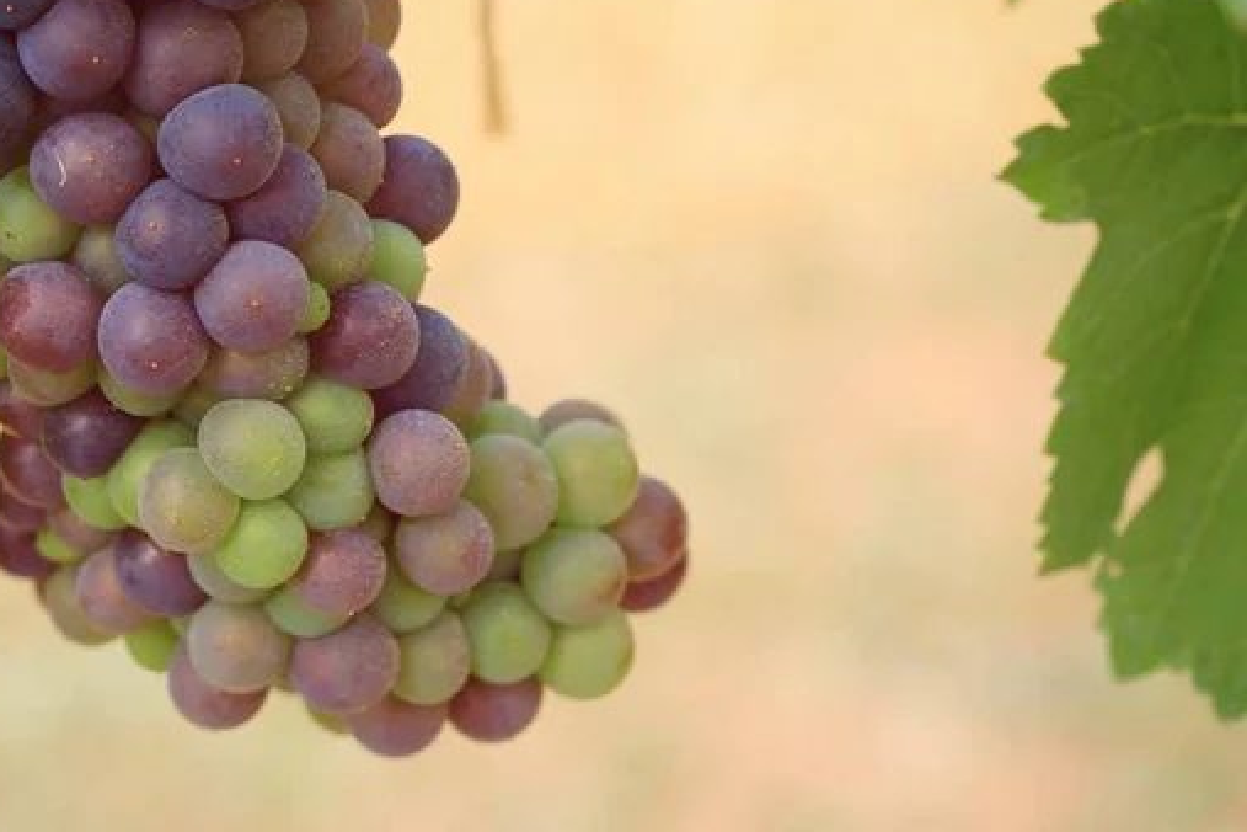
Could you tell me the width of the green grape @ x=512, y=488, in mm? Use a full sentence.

Width-wise, the green grape @ x=512, y=488 comes in at 14 millimeters.

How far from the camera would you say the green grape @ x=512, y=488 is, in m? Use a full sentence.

The green grape @ x=512, y=488 lies at roughly 0.34 meters from the camera.

